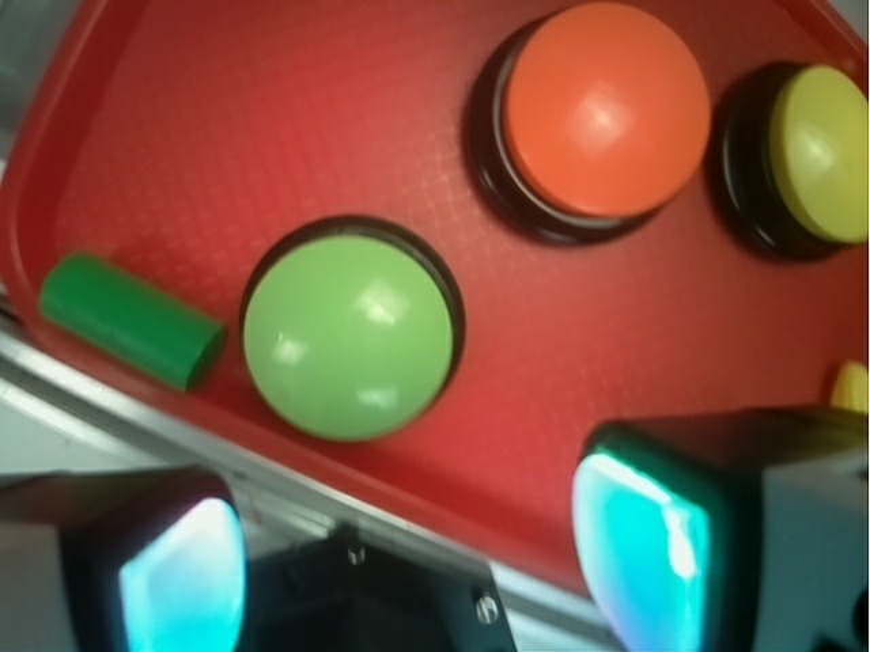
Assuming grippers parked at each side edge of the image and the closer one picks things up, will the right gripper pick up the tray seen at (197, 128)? no
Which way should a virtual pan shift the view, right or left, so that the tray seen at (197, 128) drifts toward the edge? right
